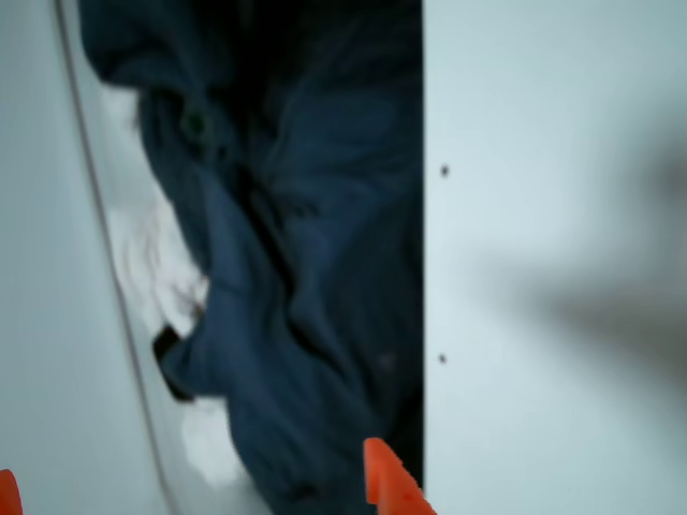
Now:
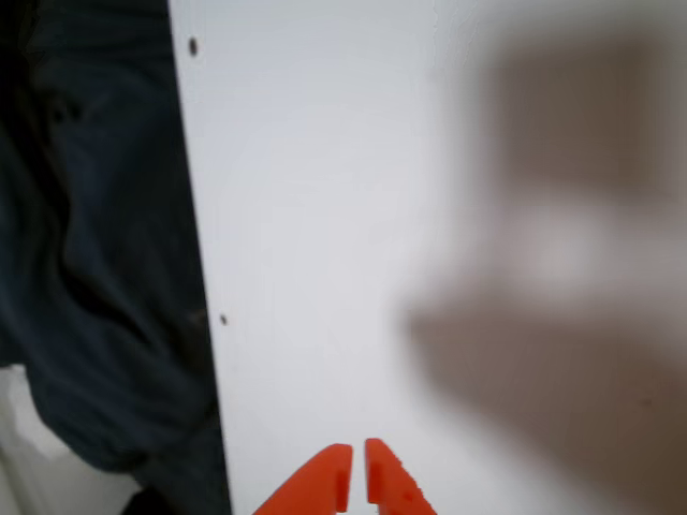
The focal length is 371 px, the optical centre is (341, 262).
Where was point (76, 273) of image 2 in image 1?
[296, 321]
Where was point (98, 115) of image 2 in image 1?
[345, 209]
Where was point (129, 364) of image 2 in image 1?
[325, 397]
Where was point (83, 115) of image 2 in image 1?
[331, 209]
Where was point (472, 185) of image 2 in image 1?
out of view
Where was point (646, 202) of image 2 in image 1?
out of view
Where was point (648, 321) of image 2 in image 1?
out of view
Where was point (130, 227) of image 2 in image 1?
[351, 287]
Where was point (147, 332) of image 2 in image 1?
[346, 371]
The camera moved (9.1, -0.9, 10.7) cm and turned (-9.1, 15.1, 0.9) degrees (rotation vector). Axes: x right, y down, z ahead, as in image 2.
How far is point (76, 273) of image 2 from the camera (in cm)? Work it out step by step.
Match in image 1: (296, 321)
Lens distortion: small
Corrected for the turn = (296, 321) rotated by (9.1, -15.1, -0.9) degrees = (193, 265)
Shift in x = 193 - 76 = 117 px
Pixels from centre = 193 - 341 = -148 px
Depth = (focal length * move right - pixels from centre * move ahead) / shift = (371 * 9.1 - (-148) * 10.7) / 117 = (3376.1 - (-1583.6)) / 117 = 4959.7 / 117 = 42.4 cm
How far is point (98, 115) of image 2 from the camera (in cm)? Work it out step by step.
Match in image 1: (345, 209)
Lens distortion: small
Corrected for the turn = (345, 209) rotated by (9.1, -15.1, -0.9) degrees = (242, 144)
Shift in x = 242 - 98 = 144 px
Pixels from centre = 242 - 341 = -99 px
Depth = (focal length * move right - pixels from centre * move ahead) / shift = (371 * 9.1 - (-99) * 10.7) / 144 = (3376.1 - (-1059.3)) / 144 = 4435.4 / 144 = 30.8 cm
